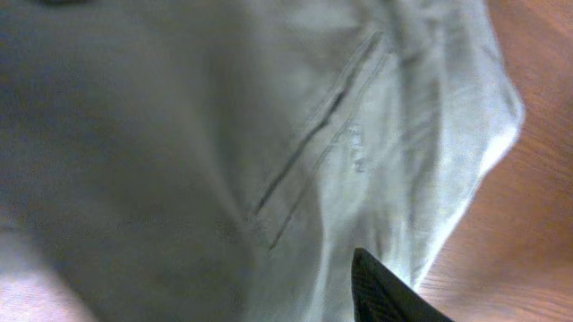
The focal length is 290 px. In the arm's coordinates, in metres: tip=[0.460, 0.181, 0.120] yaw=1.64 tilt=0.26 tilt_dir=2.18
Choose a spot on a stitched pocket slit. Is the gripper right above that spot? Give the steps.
Stitched pocket slit: pixel (312, 134)
Where the gripper would land: (248, 155)
Gap right in the picture ≈ 0.043 m
Gap up in the picture ≈ 0.016 m
Picture right, in the arm's axes = (cos(yaw), sin(yaw)) = (cos(1.64), sin(1.64)) = (-0.069, 0.998)
Picture up, in the arm's axes = (-sin(yaw), cos(yaw)) = (-0.998, -0.069)
Move = gap right × picture right + gap up × picture up = 0.043 × (-0.069, 0.998) + 0.016 × (-0.998, -0.069) = (-0.019, 0.042) m
Goal = tip + move = (0.460, 0.181) + (-0.019, 0.042) = (0.441, 0.223) m
Length of the move = √((-0.019)² + 0.042²) = 0.046 m
Lined up (within 0.02 m)? 0.046 ≥ 0.02, so no
